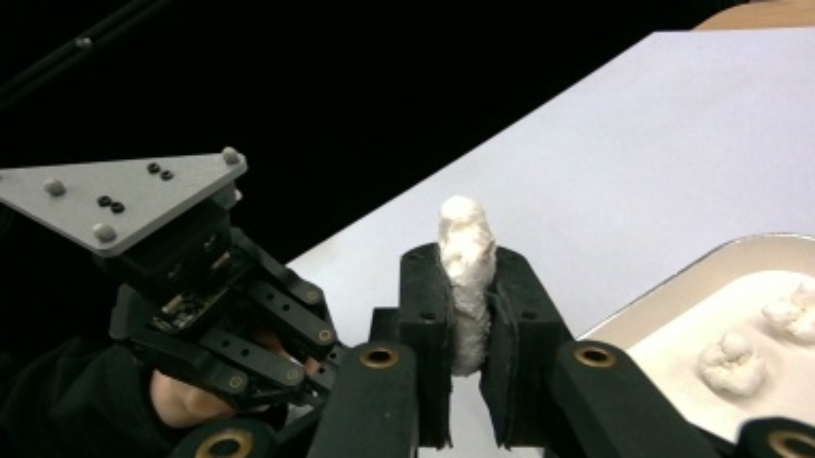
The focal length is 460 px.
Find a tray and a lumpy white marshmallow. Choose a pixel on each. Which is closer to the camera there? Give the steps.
Tray: at (709, 303), depth ≈ 21.9 cm
Lumpy white marshmallow: at (467, 243), depth ≈ 9.7 cm
Depths: 9.7 < 21.9
Closer to the camera: lumpy white marshmallow
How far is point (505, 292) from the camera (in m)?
0.087
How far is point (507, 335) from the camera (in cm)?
8.2
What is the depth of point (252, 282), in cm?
21.5
